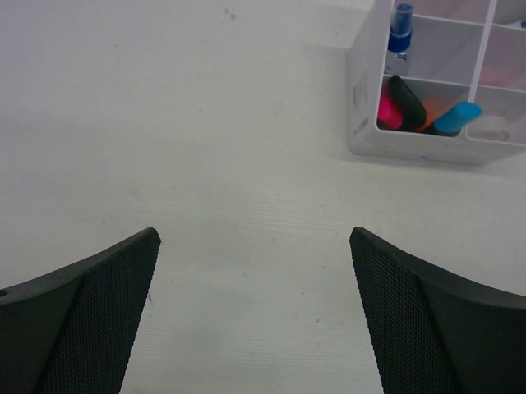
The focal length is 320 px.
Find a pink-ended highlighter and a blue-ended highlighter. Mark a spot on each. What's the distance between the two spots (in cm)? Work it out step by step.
Pink-ended highlighter: pixel (389, 112), depth ≈ 31.2 cm
Blue-ended highlighter: pixel (449, 123), depth ≈ 30.2 cm
Difference across the image ≈ 5.5 cm
Depth difference = 31.2 − 30.2 = 1.0 cm
Straight-line distance = √(difference across the image² + depth difference²) = √(5.5² + 1.0²) = 5.6 cm
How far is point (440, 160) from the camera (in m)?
0.386
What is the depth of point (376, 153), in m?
0.371
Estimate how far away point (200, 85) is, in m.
0.372
